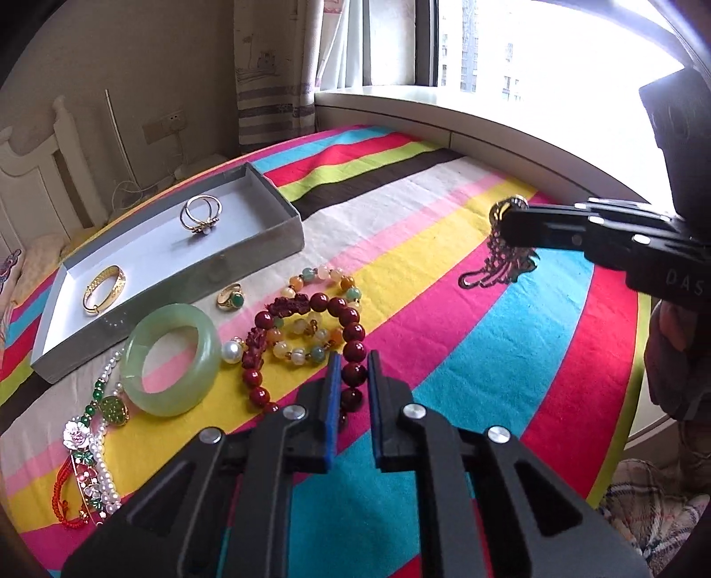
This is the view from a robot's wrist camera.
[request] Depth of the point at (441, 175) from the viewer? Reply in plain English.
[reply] 31.7cm.
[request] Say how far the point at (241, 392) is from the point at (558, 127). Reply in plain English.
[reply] About 69.7cm, straight-line.
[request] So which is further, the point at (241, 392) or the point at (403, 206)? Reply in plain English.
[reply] The point at (403, 206) is the more distant one.
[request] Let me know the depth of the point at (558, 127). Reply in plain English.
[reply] I'd estimate 38.4cm.
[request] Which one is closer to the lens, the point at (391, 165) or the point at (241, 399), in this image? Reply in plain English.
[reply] That would be the point at (241, 399).
